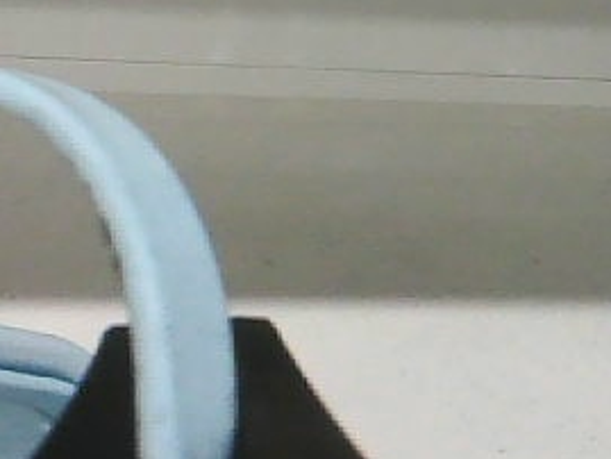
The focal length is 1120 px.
Please verify whether the lens is less than 0.3 m from pixel <494, 271>. Reply YES or NO.
Answer: NO
Tell me the distance from the viewpoint to pixel <573, 371>. Give it in meters. Round it. Leave out the unit.
Answer: 0.48
Measure pixel <446, 62> to pixel <235, 76>, straight line. Give it in meters. Round it. Leave out the unit.
Answer: 0.13
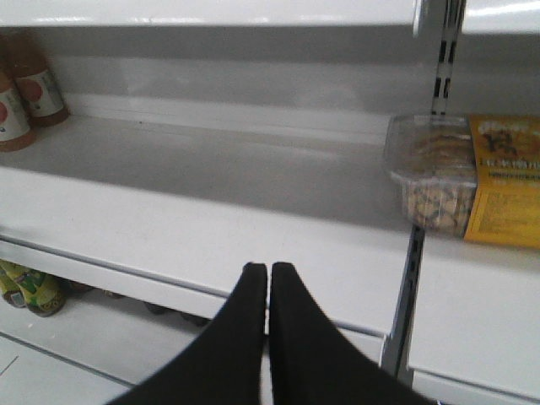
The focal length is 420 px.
Please verify whether the lens is less than 0.3 m from pixel <342, 62>. Reply YES or NO.
Answer: NO
Tell me the distance from the viewpoint to pixel <140, 273>. Give it in meters. Round it. Leave out the unit.
Answer: 0.47
Measure pixel <99, 170> to pixel <325, 252>, straight line. Give it in meters. Round it. Leave out the unit.
Answer: 0.41
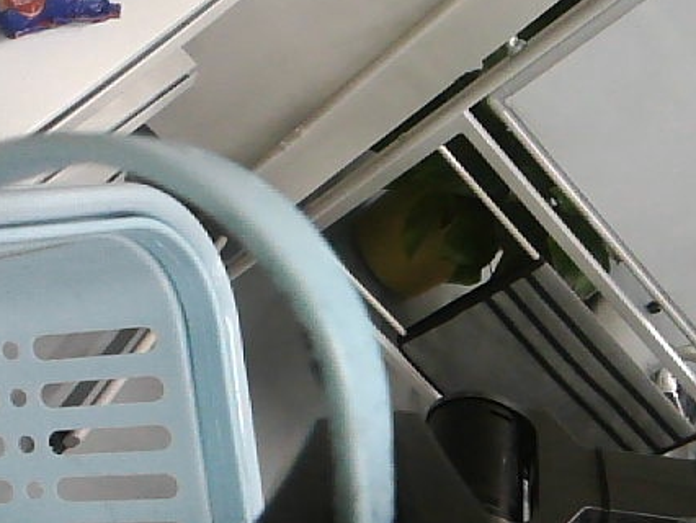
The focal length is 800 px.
Please verify whether the lens is less than 2 m from pixel <590, 80>. Reply YES or NO.
Answer: YES
Tell me the distance from the viewpoint to pixel <156, 95>. Give it in meters. Round it. Leave out the unit.
Answer: 1.21
Measure pixel <590, 80> to pixel <510, 218>, straight line. Give it in meters. Round it. Leave out the unit.
Answer: 0.22
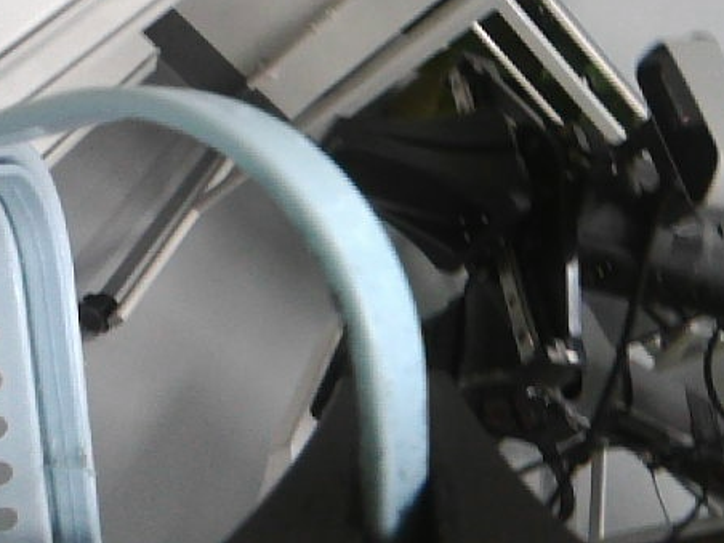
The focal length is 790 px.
Please verify whether the lens is less than 0.039 m from pixel <239, 136>. Reply YES or NO.
Answer: NO
Tell me the distance from the viewpoint to pixel <309, 474>. Give it in meters. Round it. Leave out the unit.
Answer: 0.09
Measure pixel <639, 79> to pixel <239, 136>, straight line. Give it in meters. Round it. Leave out the unit.
Answer: 0.26
